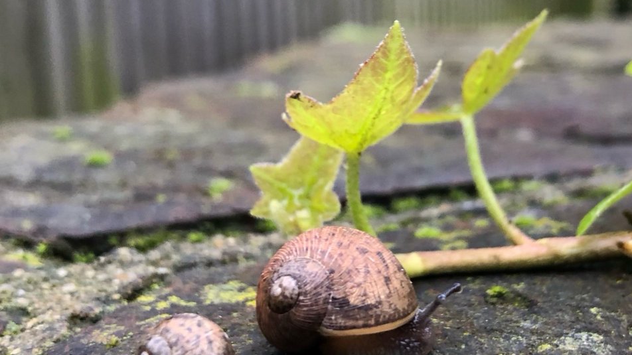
The green stem @ 486,182 has a depth from the camera of 19 cm.
The distance from the green ivy leaf @ 366,99 to the surface at 501,321 is 4 cm.
The green ivy leaf @ 366,99 lies at roughly 17 cm from the camera.
